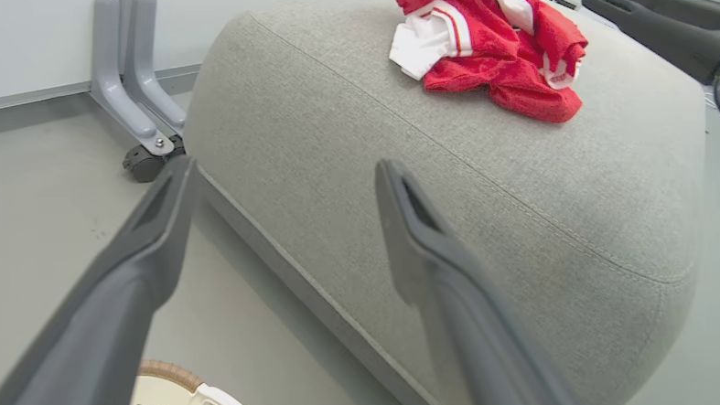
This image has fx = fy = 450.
<question>Is the spot at pixel column 542, row 183 more remote from the camera than the spot at pixel column 177, row 144?</question>
<answer>No.</answer>
<question>which of the spot at pixel column 143, row 39 and the spot at pixel column 577, row 229 does the camera see from farther away</question>
<answer>The spot at pixel column 143, row 39.</answer>
<question>How far does the camera sit from the spot at pixel column 0, row 315? Report lengths in millimetres.</question>
<answer>437 millimetres.</answer>
<question>distance from camera to the spot at pixel column 321, row 89? Report lengths in millimetres.</question>
<answer>445 millimetres.</answer>
